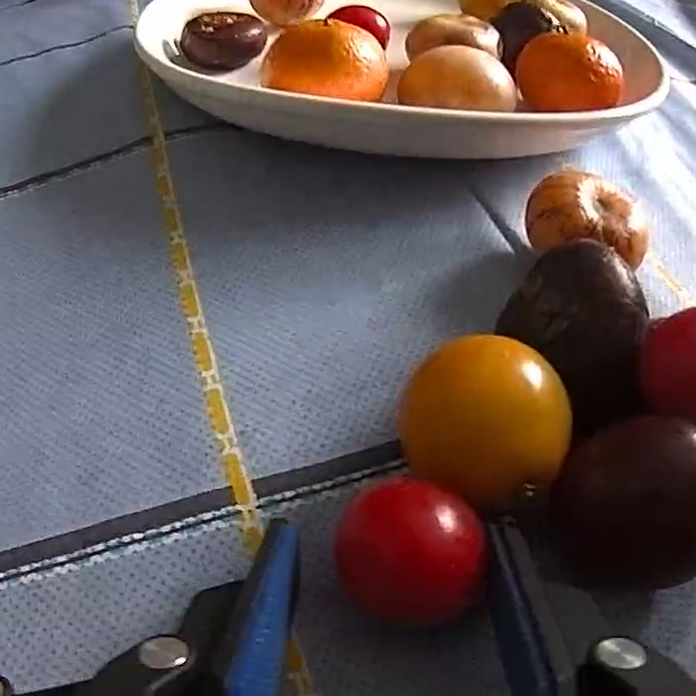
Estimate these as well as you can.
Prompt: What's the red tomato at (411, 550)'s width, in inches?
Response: Approx. 1.1 in.

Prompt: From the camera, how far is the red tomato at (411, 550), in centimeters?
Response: Approx. 10.7 cm.

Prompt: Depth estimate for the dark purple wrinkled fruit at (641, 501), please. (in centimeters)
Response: Approx. 11.2 cm.

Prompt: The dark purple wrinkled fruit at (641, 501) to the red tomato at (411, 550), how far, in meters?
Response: Approx. 0.046 m.

